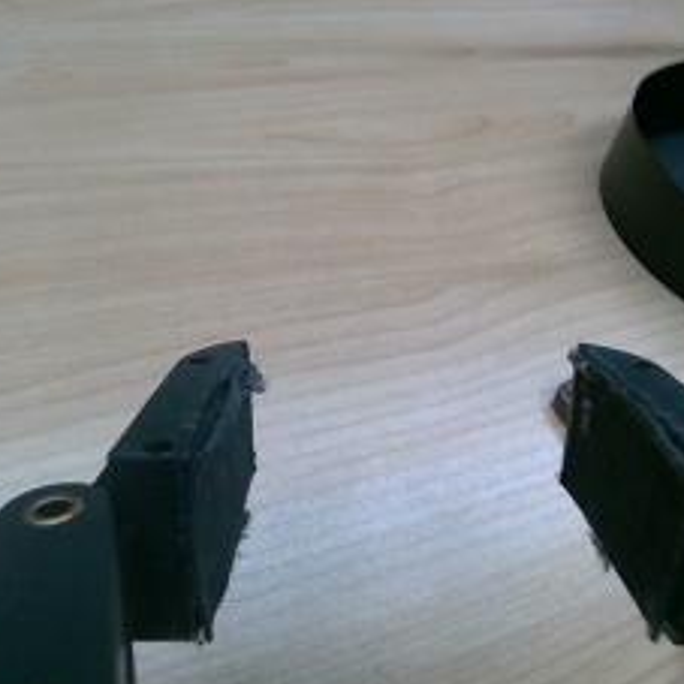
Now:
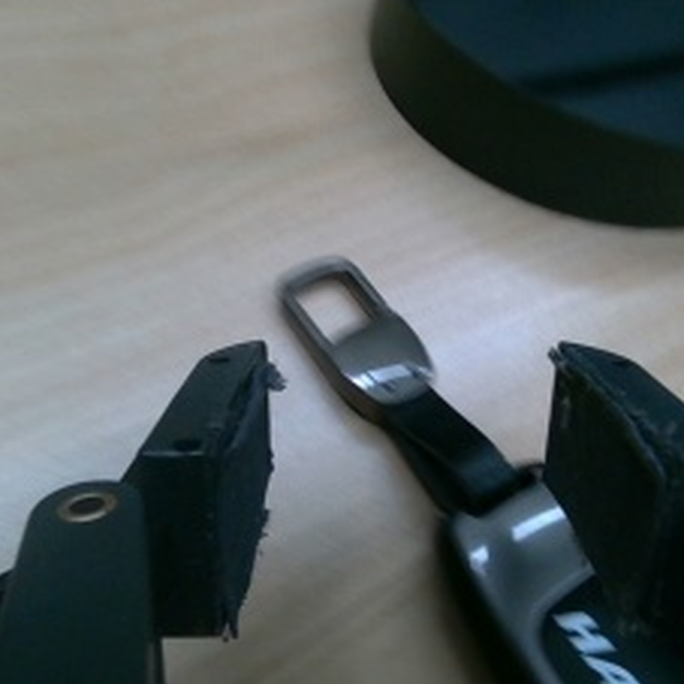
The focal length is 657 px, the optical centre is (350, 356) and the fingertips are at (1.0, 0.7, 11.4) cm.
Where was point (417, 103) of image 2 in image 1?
[648, 247]
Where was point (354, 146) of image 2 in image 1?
[599, 280]
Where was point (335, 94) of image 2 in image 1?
[579, 237]
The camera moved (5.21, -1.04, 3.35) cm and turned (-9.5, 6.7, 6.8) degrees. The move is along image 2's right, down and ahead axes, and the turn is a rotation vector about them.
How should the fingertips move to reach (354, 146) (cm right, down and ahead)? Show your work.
Match in image 1: (599, 280)
Lens distortion: small
With the camera's turn undone = (599, 280) rotated by (9.5, -6.7, -6.8) degrees = (505, 146)
Disparity in x = 505 - 354 = 151 px
Pixels from centre = 505 - 350 = 155 px
Depth = (focal length × move right - pixels from centre × move ahead) / disparity = (657 × 5.21 - 155 × 3.35) / 151 = (3422.97 - 519.25) / 151 = 2903.72 / 151 = 19.2 cm
Right of the camera = (x - centre x) × depth / focal length = (354 - 350) × 19.2 / 657 = 0.1 cm
Down from the camera = (y - centre y) × depth / focal length = (146 - 356) × 19.2 / 657 = -6.1 cm
Offset = (right, down, depth) - fingertips = (0.1, -6.1, 19.2) - (1.0, 0.7, 11.4) = (-0.9, -6.8, 7.8) cm
Between the fingers? no
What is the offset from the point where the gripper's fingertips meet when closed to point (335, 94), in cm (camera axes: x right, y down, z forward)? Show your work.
Match in image 1: (579, 237)
Lens distortion: small
With the camera's turn undone = (579, 237) rotated by (9.5, -6.7, -6.8) degrees = (482, 103)
Disparity in x = 482 - 335 = 147 px
Pixels from centre = 482 - 350 = 132 px
Depth = (focal length × move right - pixels from centre × move ahead) / disparity = (657 × 5.21 - 132 × 3.35) / 147 = (3422.97 - 442.2) / 147 = 2980.77 / 147 = 20.3 cm
Right of the camera = (x - centre x) × depth / focal length = (335 - 350) × 20.3 / 657 = -0.5 cm
Down from the camera = (y - centre y) × depth / focal length = (94 - 356) × 20.3 / 657 = -8.1 cm
Offset = (right, down, depth) - fingertips = (-0.5, -8.1, 20.3) - (1.0, 0.7, 11.4) = (-1.5, -8.8, 8.9) cm
Between the fingers? no
